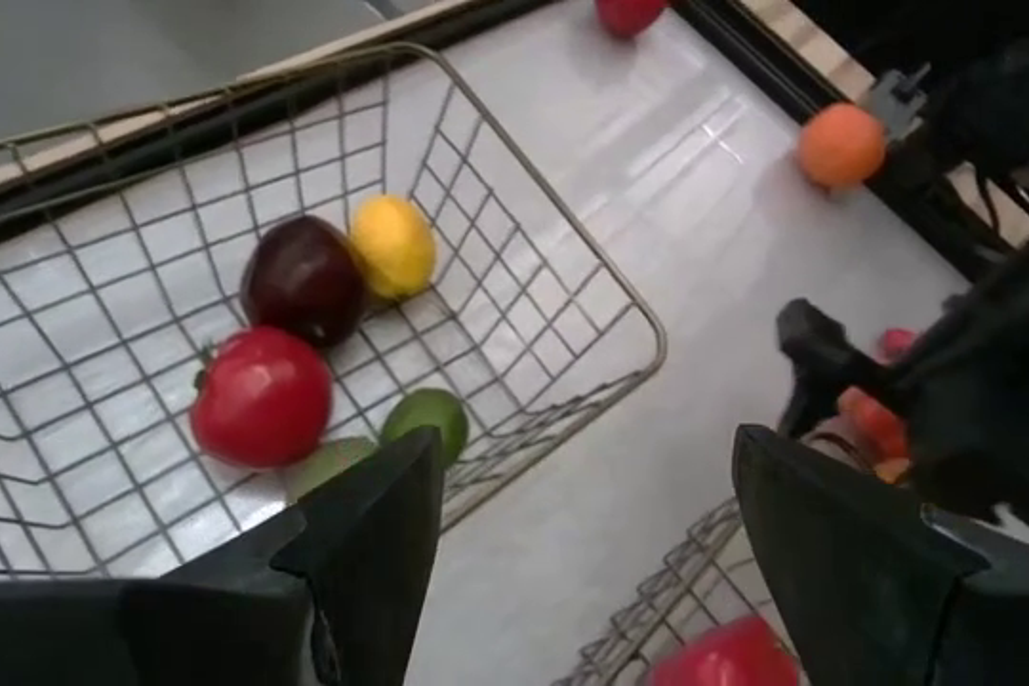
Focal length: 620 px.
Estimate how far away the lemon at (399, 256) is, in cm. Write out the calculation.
Real size ≈ 6.4 cm
Edges: (375, 194), (415, 296)
Size in the image = √((415 - 375)² + (296 - 194)²) = 110 px
Distance = focal length × real size / size in the image = 620 × 6.4 / 110 = 36.1 cm
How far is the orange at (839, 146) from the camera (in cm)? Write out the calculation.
Real size ≈ 7.7 cm
Edges: (811, 118), (869, 176)
Size in the image = √((869 - 811)² + (176 - 118)²) = 82 px
Distance = focal length × real size / size in the image = 620 × 7.7 / 82 = 58.2 cm
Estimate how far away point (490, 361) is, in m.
0.410
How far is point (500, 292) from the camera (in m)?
0.437
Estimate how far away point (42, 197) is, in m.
0.346
